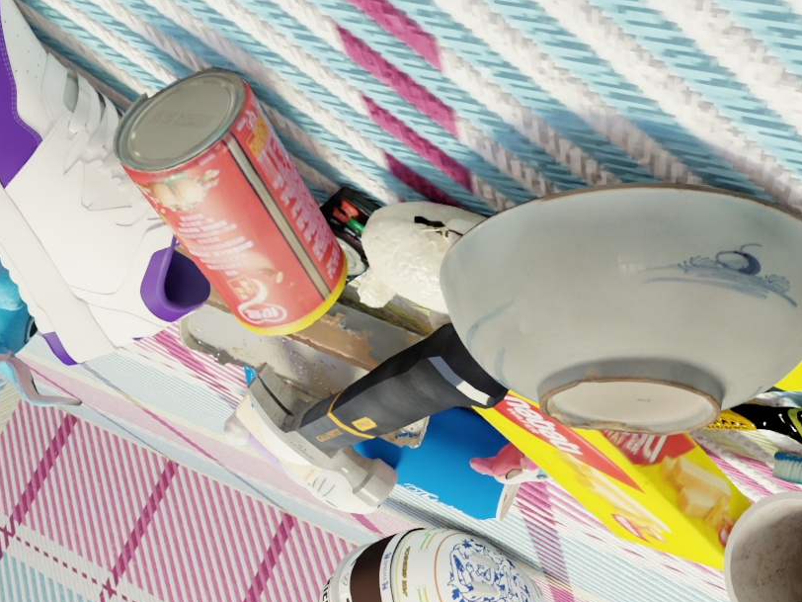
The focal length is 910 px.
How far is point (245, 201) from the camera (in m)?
0.403
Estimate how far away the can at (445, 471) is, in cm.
74.0
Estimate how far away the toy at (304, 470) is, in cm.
108.5
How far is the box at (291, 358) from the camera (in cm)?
66.4
